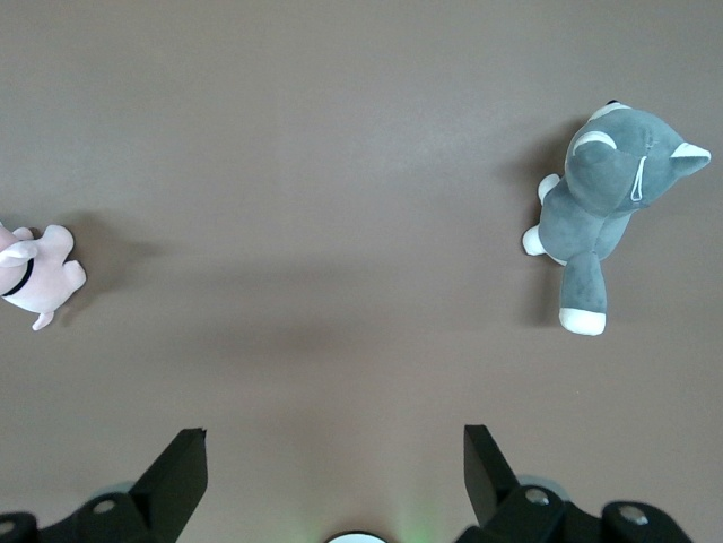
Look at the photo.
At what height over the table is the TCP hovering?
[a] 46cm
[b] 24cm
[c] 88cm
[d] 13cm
[a]

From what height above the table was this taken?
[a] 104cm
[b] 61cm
[b]

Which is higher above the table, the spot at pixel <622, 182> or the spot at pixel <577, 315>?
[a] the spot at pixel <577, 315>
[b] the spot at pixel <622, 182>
[b]

